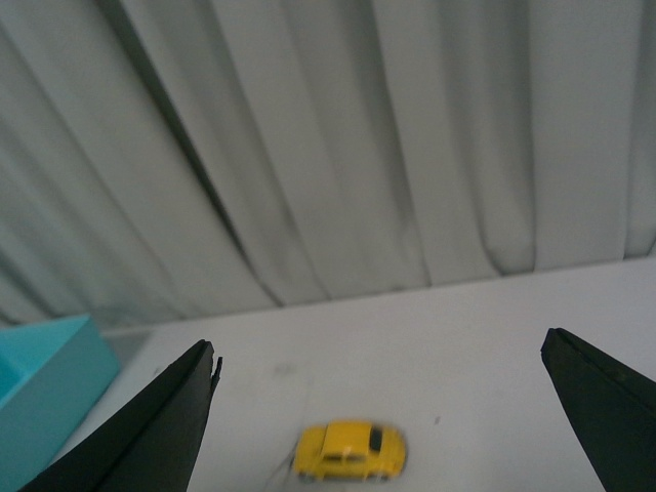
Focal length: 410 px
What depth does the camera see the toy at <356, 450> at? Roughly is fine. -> 35 centimetres.
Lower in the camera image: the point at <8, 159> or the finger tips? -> In the camera image, the finger tips appear lower than the point at <8, 159>.
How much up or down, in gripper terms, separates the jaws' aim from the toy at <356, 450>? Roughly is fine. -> Should be 25 centimetres down.
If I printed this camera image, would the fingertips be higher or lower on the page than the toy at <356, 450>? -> In the camera image, the fingertips appear higher than the toy at <356, 450>.
